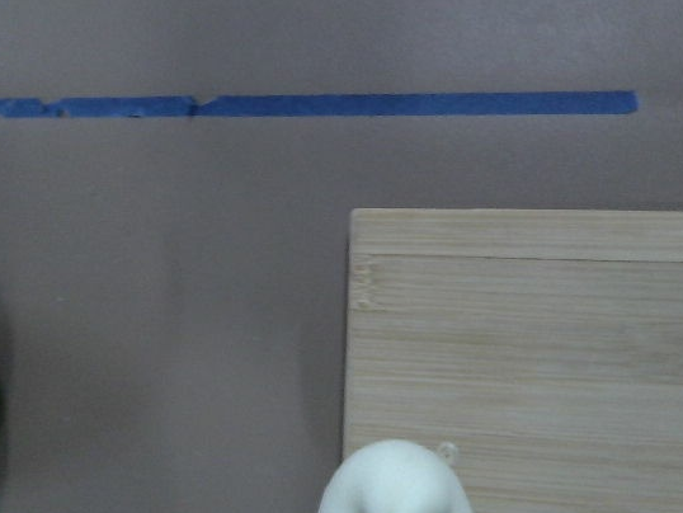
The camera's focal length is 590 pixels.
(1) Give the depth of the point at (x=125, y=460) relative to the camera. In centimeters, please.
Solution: about 27.0 centimeters
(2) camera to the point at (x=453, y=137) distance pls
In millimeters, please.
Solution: about 258 millimeters
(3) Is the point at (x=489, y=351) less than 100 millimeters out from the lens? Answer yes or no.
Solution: no
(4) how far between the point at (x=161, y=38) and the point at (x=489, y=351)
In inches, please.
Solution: about 8.3 inches
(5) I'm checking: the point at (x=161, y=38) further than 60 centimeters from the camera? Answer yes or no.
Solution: no
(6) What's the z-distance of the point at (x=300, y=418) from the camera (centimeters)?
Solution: about 25.8 centimeters
